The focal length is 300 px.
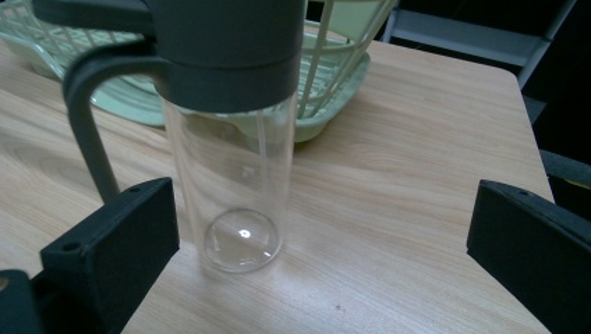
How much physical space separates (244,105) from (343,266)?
0.439ft

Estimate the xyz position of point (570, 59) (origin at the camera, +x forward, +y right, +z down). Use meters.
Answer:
(1.588, 1.460, -0.575)

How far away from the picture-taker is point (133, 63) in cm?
9.7

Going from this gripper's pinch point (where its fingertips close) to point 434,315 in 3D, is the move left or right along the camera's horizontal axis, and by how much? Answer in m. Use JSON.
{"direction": "right", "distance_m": 0.074}

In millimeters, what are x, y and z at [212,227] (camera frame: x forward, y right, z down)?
(159, -43, 31)

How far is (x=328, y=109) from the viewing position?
249 millimetres

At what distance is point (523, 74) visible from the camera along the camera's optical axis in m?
1.57

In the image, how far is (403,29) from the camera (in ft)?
5.66

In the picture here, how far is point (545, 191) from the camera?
26.7 centimetres

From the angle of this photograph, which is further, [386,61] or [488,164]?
[386,61]

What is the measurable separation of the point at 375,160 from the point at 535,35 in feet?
6.19

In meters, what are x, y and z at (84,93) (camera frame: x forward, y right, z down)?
(0.101, -0.070, -0.025)

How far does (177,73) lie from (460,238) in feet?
0.72

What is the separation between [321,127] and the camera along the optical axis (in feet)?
0.83

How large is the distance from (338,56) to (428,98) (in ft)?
0.78

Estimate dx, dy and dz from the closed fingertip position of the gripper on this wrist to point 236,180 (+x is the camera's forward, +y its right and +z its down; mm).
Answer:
(23, -35, -3)

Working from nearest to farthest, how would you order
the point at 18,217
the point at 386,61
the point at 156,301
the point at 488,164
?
1. the point at 156,301
2. the point at 18,217
3. the point at 488,164
4. the point at 386,61

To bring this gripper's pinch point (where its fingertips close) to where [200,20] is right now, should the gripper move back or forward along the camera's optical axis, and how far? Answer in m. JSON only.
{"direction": "back", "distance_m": 0.025}

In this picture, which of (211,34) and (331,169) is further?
(331,169)

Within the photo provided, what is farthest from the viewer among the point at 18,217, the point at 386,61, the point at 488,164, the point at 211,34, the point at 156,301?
the point at 386,61

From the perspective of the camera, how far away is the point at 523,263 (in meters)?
0.07

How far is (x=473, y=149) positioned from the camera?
307 mm

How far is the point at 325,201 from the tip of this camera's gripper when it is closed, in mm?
128

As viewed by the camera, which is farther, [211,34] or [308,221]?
[308,221]

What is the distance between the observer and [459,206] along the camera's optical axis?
0.806 feet

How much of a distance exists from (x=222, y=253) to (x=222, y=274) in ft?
0.06

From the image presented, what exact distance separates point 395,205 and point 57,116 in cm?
32.4
